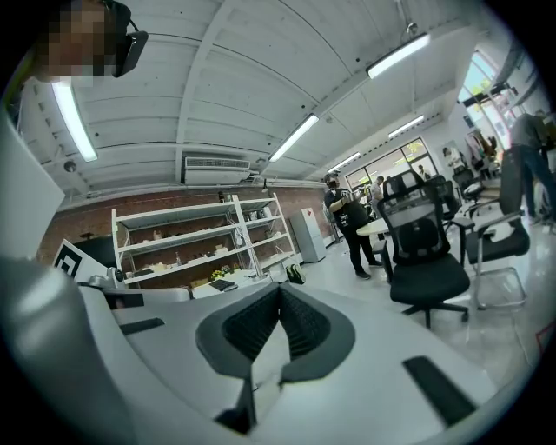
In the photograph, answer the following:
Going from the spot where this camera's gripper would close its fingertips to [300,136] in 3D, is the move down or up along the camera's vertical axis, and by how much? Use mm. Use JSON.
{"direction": "up", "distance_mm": 1491}

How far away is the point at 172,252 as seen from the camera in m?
1.883

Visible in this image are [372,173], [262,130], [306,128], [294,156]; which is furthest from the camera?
[372,173]

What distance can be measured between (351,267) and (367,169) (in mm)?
4074

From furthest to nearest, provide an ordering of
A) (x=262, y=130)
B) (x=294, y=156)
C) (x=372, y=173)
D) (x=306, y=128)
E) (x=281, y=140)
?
(x=372, y=173) > (x=294, y=156) > (x=281, y=140) > (x=262, y=130) > (x=306, y=128)

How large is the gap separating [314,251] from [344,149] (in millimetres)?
2947

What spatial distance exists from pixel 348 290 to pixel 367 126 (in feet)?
11.886

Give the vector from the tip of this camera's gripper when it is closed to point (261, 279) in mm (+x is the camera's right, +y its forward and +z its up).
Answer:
(-129, 761, -350)

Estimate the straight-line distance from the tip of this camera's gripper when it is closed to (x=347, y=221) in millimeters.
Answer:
1786

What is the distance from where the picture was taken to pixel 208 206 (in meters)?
1.979

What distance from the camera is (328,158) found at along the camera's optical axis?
3.590 metres

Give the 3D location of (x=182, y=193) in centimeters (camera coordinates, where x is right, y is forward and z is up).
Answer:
(-199.3, 228.1, 58.6)

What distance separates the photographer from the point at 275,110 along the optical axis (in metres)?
1.704

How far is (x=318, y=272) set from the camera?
2597 mm

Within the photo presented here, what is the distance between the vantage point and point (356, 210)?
162.0 cm

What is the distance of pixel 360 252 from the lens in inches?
107.35

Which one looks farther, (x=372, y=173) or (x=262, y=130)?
(x=372, y=173)

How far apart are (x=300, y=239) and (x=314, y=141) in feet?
8.484

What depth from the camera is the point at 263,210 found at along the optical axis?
2.726 metres

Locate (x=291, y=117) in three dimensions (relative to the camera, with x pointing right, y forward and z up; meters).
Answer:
(0.192, 1.918, 1.814)

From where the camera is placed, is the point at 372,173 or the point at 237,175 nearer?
the point at 237,175

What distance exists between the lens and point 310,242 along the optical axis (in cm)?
338.0

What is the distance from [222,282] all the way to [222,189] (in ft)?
7.765

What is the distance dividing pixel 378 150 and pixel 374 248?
4.888 meters

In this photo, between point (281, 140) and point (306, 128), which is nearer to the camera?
point (306, 128)

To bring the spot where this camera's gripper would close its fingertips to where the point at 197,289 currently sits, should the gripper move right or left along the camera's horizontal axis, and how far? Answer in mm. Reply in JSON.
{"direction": "left", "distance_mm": 799}

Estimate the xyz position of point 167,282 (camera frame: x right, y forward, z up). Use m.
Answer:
(-1.865, 1.640, -1.005)
